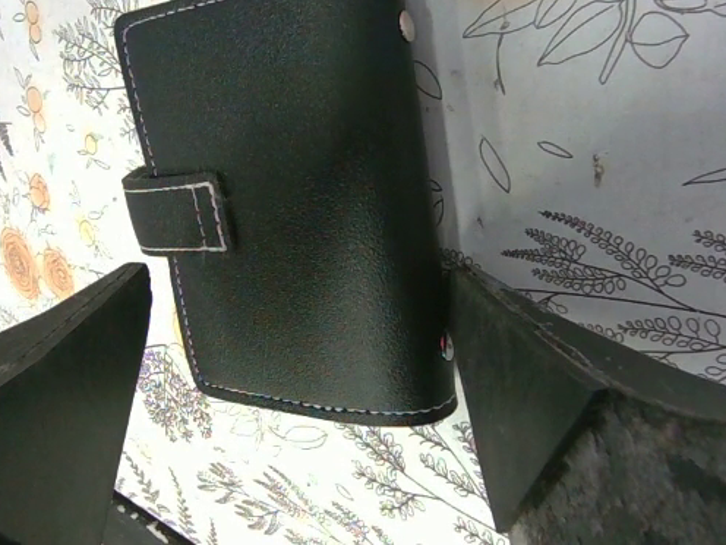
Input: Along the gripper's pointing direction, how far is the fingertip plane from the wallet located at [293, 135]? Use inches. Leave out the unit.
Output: 0.8
